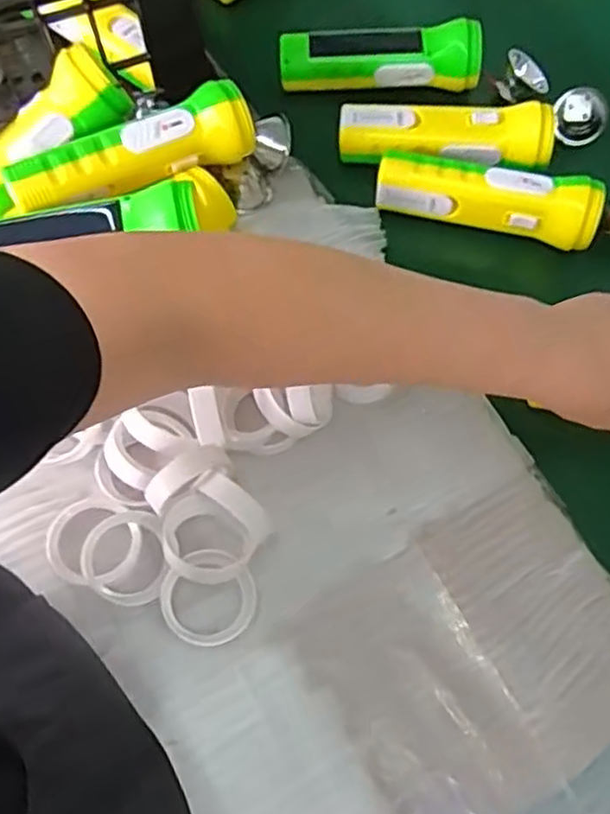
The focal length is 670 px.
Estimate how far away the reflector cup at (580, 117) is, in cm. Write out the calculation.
Endpoints: (580, 87), (580, 147)
Real size ~ 4.9 cm
Size in pixels = 147 - 87 = 60 px
Depth = focal length * real size / size in pixels = 670 * 4.9 / 60 = 54.7 cm
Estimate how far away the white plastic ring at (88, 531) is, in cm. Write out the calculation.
Endpoints: (45, 538), (142, 538)
Real size ~ 5.8 cm
Size in pixels = 142 - 45 = 97 px
Depth = focal length * real size / size in pixels = 670 * 5.8 / 97 = 40.1 cm
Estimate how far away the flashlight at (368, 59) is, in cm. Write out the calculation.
Endpoints: (279, 54), (483, 54)
Real size ~ 16.9 cm
Size in pixels = 483 - 279 = 204 px
Depth = focal length * real size / size in pixels = 670 * 16.9 / 204 = 55.5 cm
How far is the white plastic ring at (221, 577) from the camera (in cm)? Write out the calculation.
Endpoints: (159, 599), (257, 599)
Real size ~ 5.8 cm
Size in pixels = 257 - 159 = 98 px
Depth = focal length * real size / size in pixels = 670 * 5.8 / 98 = 39.7 cm
